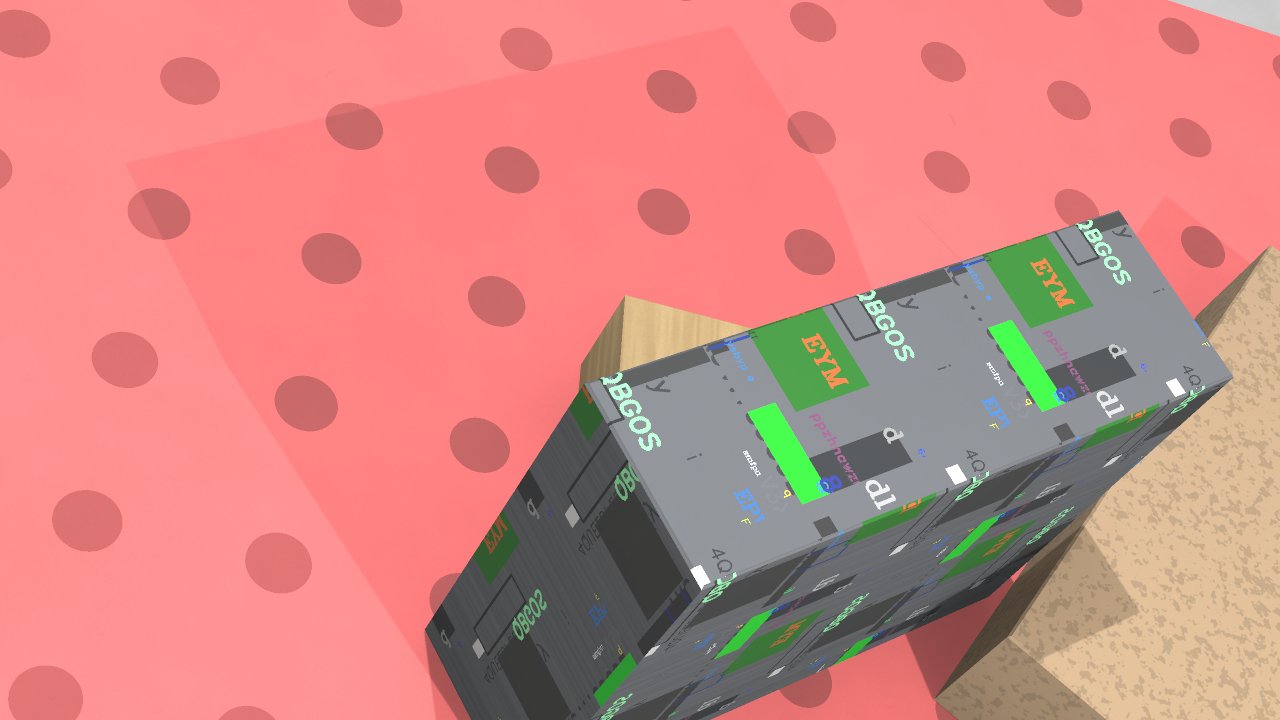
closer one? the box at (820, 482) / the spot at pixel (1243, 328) the box at (820, 482)
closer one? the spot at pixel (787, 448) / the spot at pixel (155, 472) the spot at pixel (787, 448)
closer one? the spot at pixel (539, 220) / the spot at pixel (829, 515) the spot at pixel (829, 515)
